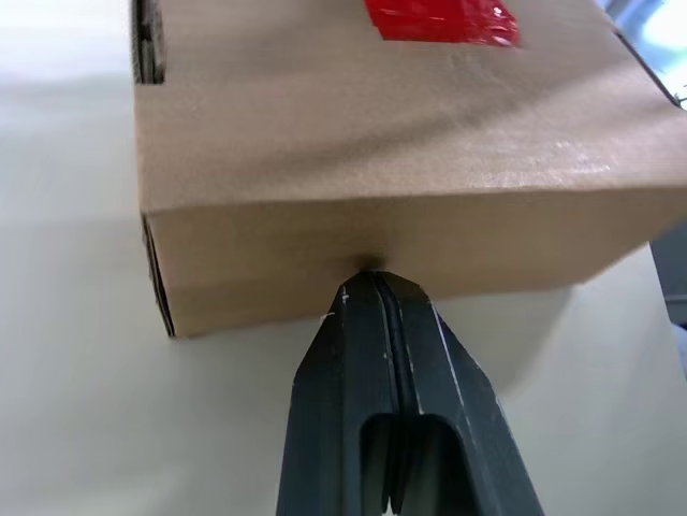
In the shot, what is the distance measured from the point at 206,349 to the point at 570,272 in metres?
0.11

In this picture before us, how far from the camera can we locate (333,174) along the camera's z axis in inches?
2.85

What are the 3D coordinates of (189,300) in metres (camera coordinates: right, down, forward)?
(-0.030, 0.008, 0.085)

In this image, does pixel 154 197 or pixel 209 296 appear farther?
pixel 209 296

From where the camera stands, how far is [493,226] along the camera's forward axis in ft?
0.30

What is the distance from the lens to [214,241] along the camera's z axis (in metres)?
0.07

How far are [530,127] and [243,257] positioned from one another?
6.7 centimetres

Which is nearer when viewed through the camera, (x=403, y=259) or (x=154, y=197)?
(x=154, y=197)

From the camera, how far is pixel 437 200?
0.08 meters

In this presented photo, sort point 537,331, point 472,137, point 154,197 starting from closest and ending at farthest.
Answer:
point 154,197
point 472,137
point 537,331

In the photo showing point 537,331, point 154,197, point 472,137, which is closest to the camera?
point 154,197

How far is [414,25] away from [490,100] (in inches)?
1.07

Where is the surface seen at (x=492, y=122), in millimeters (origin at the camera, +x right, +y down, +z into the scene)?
(32, -29, 89)

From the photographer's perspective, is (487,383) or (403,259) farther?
(403,259)

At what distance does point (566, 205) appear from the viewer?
9.0 centimetres

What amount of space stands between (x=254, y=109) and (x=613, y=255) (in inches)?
4.26

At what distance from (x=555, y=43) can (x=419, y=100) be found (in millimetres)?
55

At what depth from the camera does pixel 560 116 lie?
0.10m

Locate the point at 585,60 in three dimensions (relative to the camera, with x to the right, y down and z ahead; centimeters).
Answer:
(6.5, -5.3, 11.2)

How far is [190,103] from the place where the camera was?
0.242 ft

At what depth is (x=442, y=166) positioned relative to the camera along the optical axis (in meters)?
0.08

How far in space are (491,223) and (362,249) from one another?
0.03 m

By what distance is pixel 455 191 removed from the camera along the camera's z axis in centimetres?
7.6
